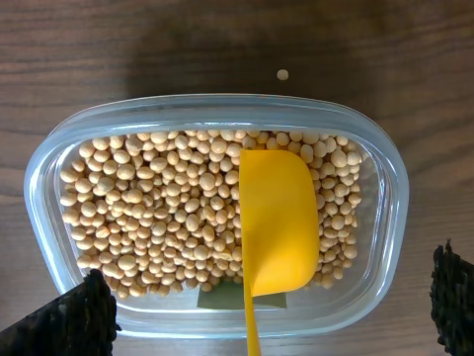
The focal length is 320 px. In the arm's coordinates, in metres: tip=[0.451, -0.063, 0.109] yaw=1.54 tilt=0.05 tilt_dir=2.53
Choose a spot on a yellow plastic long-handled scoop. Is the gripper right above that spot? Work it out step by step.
Yellow plastic long-handled scoop: pixel (277, 198)
Spot straight below the gripper: (258, 226)
Offset right in the picture: about 0.009 m
Offset up in the picture: about 0.009 m
Picture right, in the arm's axes = (cos(yaw), sin(yaw)) = (cos(1.54), sin(1.54)) = (0.031, 1.000)
Picture up, in the arm's axes = (-sin(yaw), cos(yaw)) = (-1.000, 0.031)
Move = offset right * picture right + offset up * picture up = 0.009 * (0.031, 1.000) + 0.009 * (-1.000, 0.031) = (-0.009, 0.009) m
New position = tip + move = (0.451, -0.063) + (-0.009, 0.009) = (0.442, -0.054) m
Length of the move = sqrt((-0.009)^2 + 0.009^2) = 0.013 m
Lined up (within 0.02 m)? 0.013 < 0.02, so yes
